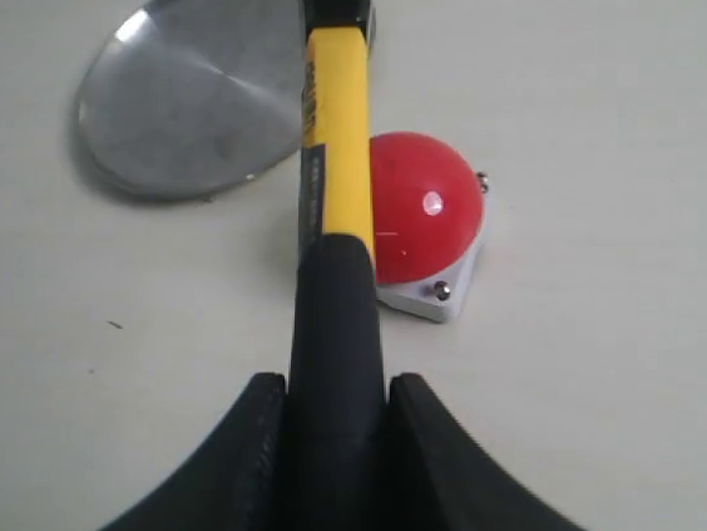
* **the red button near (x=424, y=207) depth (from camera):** 314 millimetres
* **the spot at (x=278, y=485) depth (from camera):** 79 millimetres
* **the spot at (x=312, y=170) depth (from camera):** 133 millimetres
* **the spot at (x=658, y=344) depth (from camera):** 318 millimetres
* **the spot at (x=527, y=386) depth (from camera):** 323 millimetres
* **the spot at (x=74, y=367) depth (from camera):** 405 millimetres
